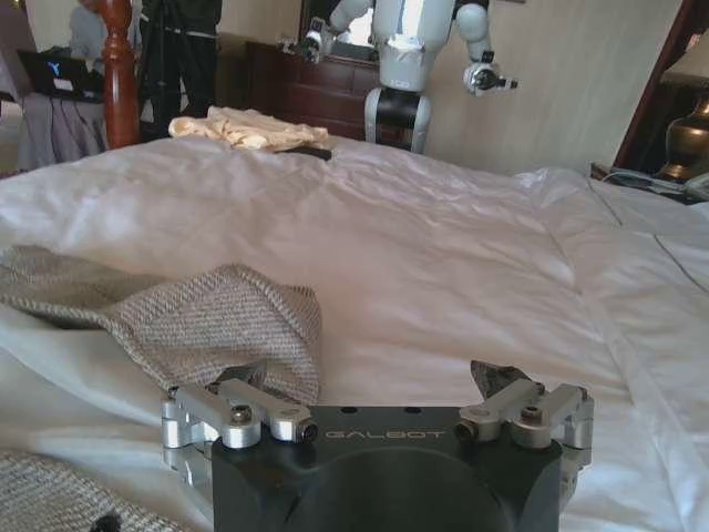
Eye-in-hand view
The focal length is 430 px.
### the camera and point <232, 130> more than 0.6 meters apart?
Yes.

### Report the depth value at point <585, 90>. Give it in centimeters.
Approximately 308.0 centimeters.

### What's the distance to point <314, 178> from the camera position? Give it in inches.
Looks like 42.5 inches.

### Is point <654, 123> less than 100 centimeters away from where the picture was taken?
No.

